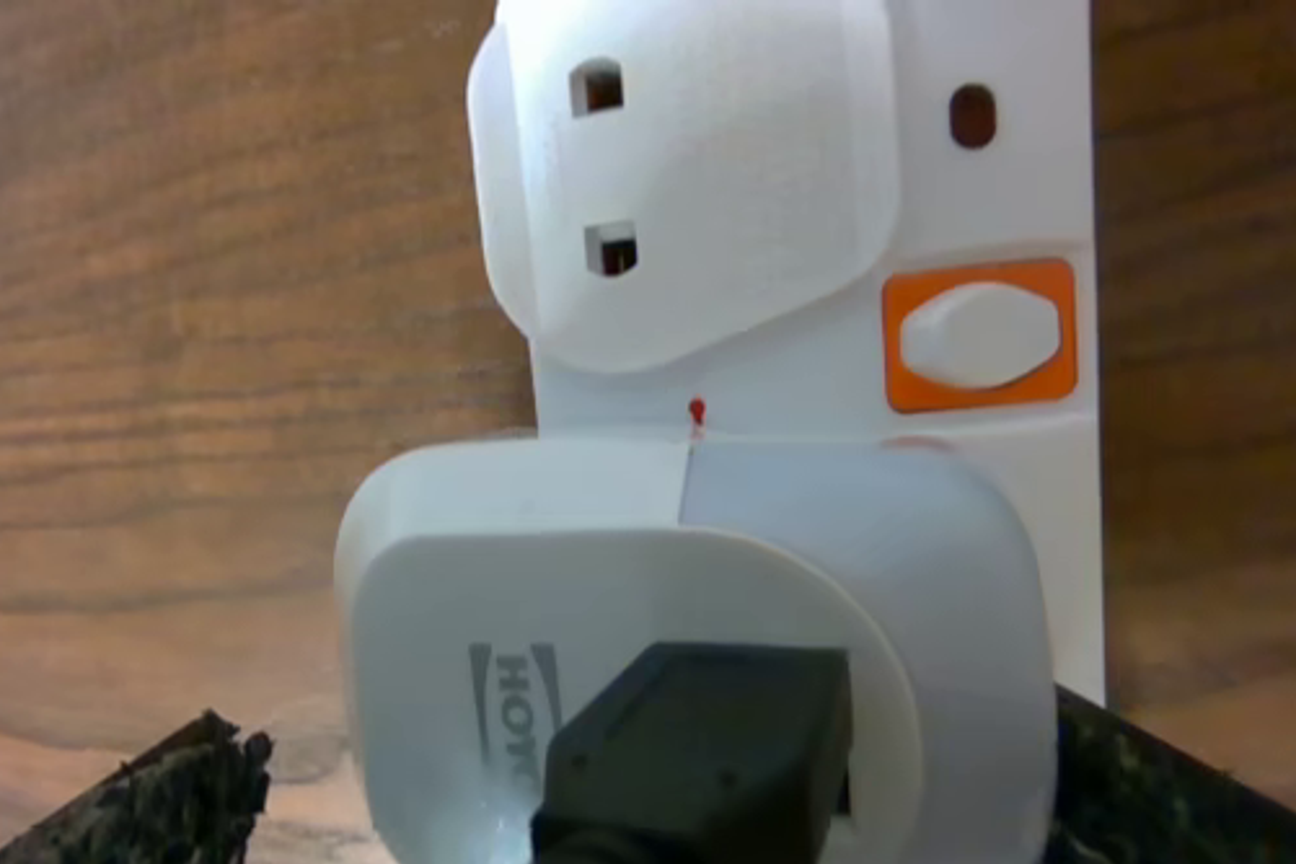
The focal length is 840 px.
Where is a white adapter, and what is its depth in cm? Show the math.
Location: (785, 172)
Edge pixels: (397, 461), (1095, 461)
Apparent size = 1095 - 397 = 698 px
Actual size: about 7.7 cm
Depth = focal length * actual size / apparent size = 840 * 7.7 / 698 = 9.3 cm
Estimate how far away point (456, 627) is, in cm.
7.7
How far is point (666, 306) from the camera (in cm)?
9.7
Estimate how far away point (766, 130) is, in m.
0.089
